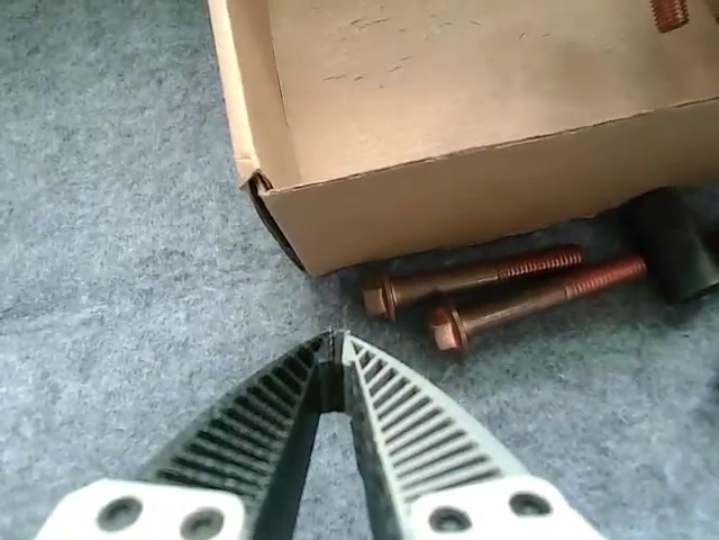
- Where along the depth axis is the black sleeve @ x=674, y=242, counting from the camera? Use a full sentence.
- The estimated depth of the black sleeve @ x=674, y=242 from the camera is 5.7 inches.
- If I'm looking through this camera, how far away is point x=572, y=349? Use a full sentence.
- The z-distance from the camera to point x=572, y=349 is 6.1 inches.
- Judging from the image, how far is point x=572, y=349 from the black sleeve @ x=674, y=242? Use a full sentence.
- Point x=572, y=349 and the black sleeve @ x=674, y=242 sit about 1.6 inches from each other.
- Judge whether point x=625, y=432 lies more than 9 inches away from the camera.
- No.
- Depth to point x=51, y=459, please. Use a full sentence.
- In camera coordinates, point x=51, y=459 has a depth of 6.0 inches.
